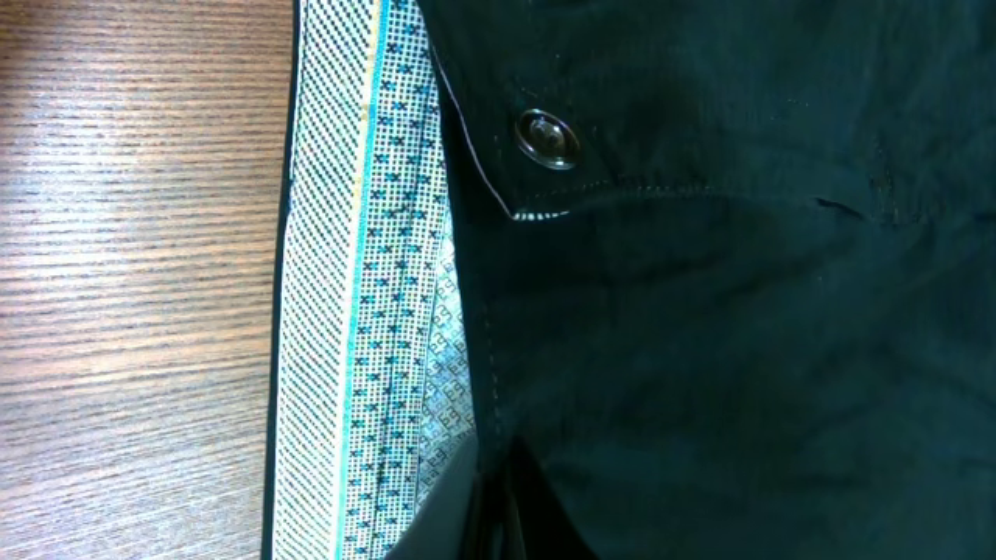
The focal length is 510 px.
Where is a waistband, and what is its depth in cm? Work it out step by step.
Location: (366, 280)
Endpoints: (280, 277), (457, 284)
Span in the image = sqrt((457 - 280)^2 + (284 - 277)^2) = 177 px
Actual span ≈ 5.2 cm
Distance = focal length * actual span / span in the image = 510 * 5.2 / 177 = 15.0 cm
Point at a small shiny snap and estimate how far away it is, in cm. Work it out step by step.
Location: (543, 139)
Endpoints: (516, 121), (580, 160)
Span in the image = sqrt((580 - 516)^2 + (160 - 121)^2) = 75 px
Actual span ≈ 2.6 cm
Distance = focal length * actual span / span in the image = 510 * 2.6 / 75 = 17.7 cm
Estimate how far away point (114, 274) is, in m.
0.130
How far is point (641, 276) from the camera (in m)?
0.184
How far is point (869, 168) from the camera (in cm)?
21.2
